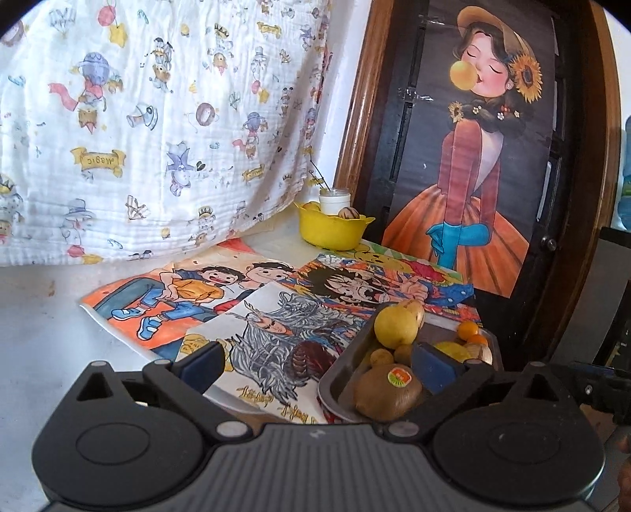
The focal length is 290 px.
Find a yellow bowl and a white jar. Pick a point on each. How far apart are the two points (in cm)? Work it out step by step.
Yellow bowl: at (327, 232), depth ≈ 72.7 cm
White jar: at (334, 199), depth ≈ 72.1 cm
Offset in the image plane ≈ 8.4 cm
Depth offset = 72.7 - 72.1 = 0.6 cm
Total distance = sqrt(offset in the image plane^2 + depth offset^2) = sqrt(8.4^2 + 0.6^2) = 8.4 cm
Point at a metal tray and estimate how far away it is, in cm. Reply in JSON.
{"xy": [336, 384], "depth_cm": 26.0}
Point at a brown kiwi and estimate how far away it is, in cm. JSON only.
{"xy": [386, 392], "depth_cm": 21.8}
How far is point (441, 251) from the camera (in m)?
1.060
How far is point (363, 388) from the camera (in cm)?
22.9
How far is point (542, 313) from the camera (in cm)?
90.2
